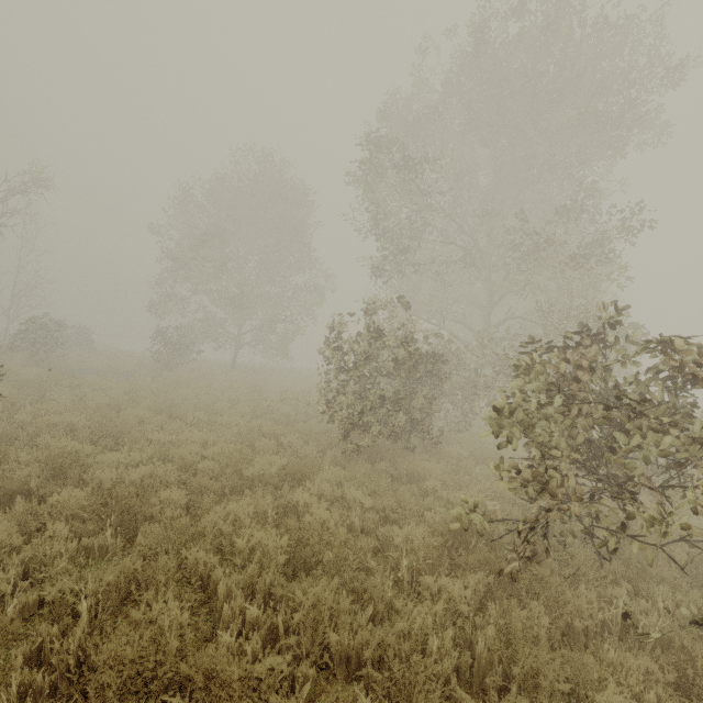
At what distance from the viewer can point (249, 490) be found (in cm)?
650

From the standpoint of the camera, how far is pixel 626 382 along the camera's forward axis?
4906 mm

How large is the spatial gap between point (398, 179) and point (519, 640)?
13.0 metres

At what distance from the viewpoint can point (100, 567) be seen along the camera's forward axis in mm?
4105

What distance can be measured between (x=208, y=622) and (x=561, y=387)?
5.06 metres

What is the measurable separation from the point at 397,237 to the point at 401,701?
528 inches

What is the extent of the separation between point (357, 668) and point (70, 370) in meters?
22.6

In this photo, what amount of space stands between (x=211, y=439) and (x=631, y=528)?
7.95 m

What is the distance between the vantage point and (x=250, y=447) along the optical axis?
29.3 ft

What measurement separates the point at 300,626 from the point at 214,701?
2.94 feet

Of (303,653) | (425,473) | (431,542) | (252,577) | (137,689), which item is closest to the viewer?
(137,689)

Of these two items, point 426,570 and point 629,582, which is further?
point 629,582

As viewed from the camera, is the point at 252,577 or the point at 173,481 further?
the point at 173,481

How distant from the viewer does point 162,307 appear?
25.2m

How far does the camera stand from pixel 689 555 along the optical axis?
430cm

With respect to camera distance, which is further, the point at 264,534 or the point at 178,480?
the point at 178,480

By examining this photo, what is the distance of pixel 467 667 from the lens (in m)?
3.16

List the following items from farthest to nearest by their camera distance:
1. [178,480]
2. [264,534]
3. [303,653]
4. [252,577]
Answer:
1. [178,480]
2. [264,534]
3. [252,577]
4. [303,653]

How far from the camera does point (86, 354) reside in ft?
80.4

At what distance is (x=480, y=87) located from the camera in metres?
13.9

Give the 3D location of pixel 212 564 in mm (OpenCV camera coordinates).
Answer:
(-1600, 2447, 4047)

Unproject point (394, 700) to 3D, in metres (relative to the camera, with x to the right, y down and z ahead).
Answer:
(0.35, 2.83, 2.85)

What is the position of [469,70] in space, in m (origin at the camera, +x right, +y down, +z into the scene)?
(4.62, -10.98, 13.75)
